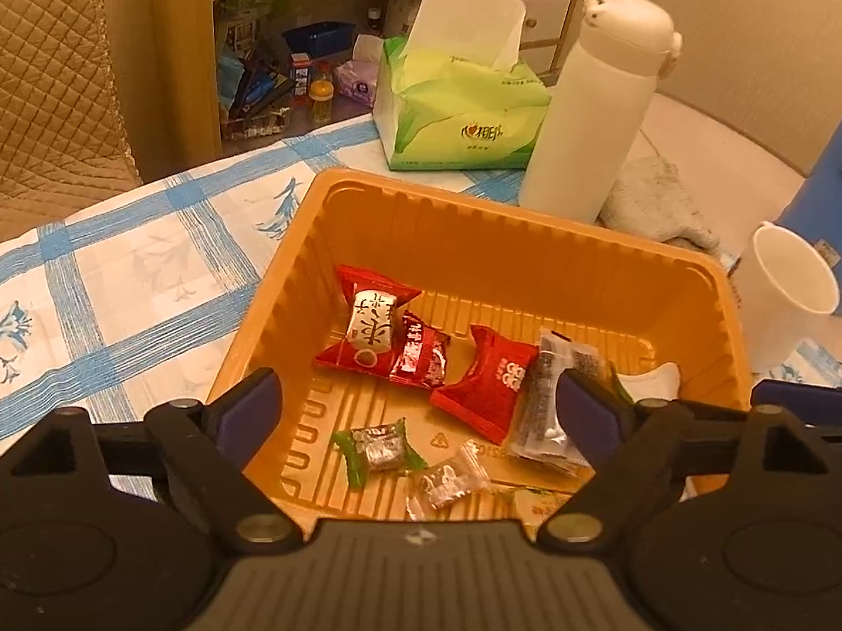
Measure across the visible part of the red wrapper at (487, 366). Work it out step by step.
Actual span ≈ 5.3 cm
Edge pixels: (466, 422), (500, 335)
Span in pixels = √((500 - 466)² + (422 - 335)²) = 93 px
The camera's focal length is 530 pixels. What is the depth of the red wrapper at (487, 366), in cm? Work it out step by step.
Depth = focal length × actual span / span in pixels = 530 × 5.3 / 93 = 30.2 cm
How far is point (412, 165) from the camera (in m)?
0.426
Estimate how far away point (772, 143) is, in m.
0.908
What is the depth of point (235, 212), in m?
0.372
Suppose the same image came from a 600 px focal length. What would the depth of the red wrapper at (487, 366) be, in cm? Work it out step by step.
Depth = focal length × actual span / span in pixels = 600 × 5.3 / 93 = 34.2 cm
